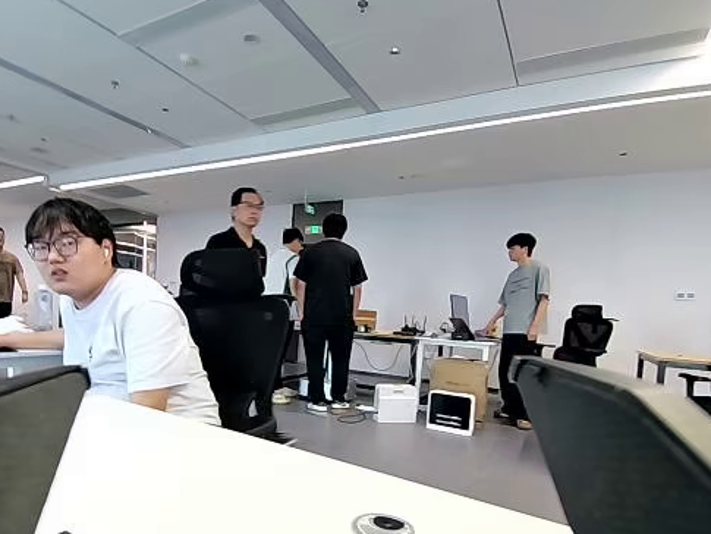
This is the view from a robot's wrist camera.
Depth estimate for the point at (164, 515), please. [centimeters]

Estimated at 36.5 centimeters.

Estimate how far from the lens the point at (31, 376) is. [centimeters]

Maybe 7.3 centimeters.

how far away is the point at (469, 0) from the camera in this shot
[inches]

Maybe 117.9 inches.

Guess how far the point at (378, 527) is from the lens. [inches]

Looks like 14.9 inches.

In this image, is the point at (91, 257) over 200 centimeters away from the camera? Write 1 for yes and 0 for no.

0

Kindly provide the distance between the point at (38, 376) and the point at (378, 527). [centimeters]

It's about 38.0 centimeters.

